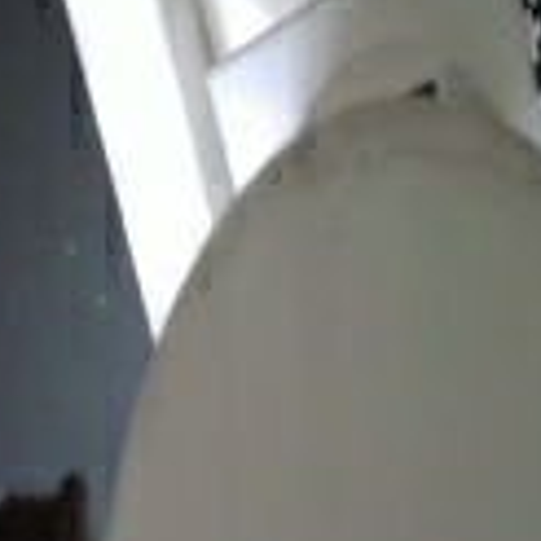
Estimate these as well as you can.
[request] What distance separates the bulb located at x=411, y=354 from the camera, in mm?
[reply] 58 mm
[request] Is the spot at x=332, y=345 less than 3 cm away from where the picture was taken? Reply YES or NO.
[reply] NO
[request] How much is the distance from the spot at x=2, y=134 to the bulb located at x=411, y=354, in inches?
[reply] 6.8 in
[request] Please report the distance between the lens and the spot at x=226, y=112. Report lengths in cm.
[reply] 12.8 cm
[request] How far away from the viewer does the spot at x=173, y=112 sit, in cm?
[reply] 16.6 cm
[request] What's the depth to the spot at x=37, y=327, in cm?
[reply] 21.8 cm
